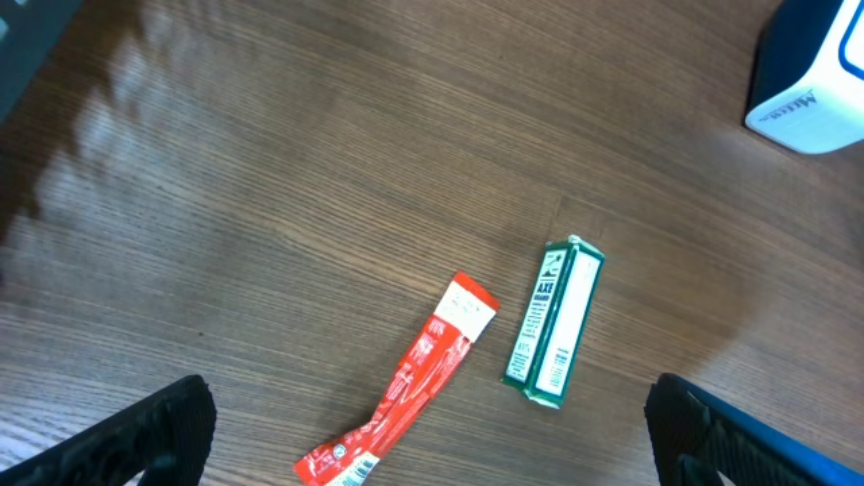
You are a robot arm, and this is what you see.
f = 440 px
For the fingers to point straight at the red packet, how much horizontal and vertical travel is needed? Use cm. Use signs: + is right and down.

(-5.1, 14.0)

If we only count the gripper's forward direction, how far is the narrow green box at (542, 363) from the fingertips? Use cm.

12.6

In this wrist-cam shot, is the narrow green box on the left or the right side of the fingers?

right

